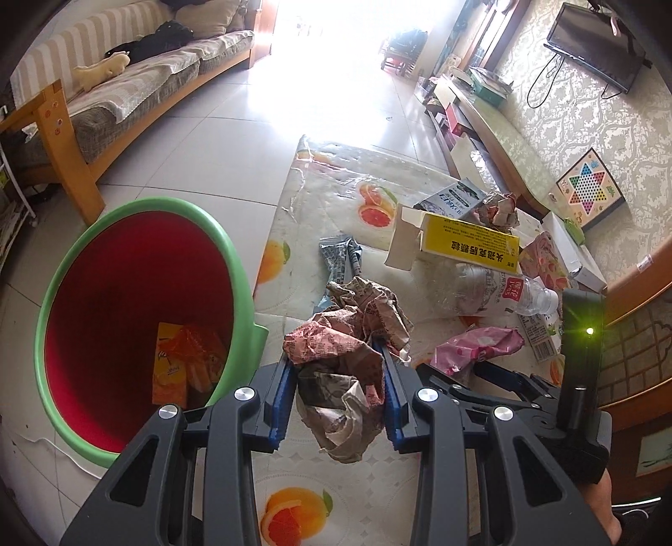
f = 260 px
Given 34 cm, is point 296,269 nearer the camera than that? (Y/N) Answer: Y.
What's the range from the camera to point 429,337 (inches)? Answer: 9.7 in.
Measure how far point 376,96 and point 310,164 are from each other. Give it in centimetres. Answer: 191.2 cm.
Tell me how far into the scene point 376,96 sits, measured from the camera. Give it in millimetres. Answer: 1656 mm.
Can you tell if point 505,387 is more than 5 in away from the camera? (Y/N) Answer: Y.
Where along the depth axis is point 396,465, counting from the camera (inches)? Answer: 7.0 in.
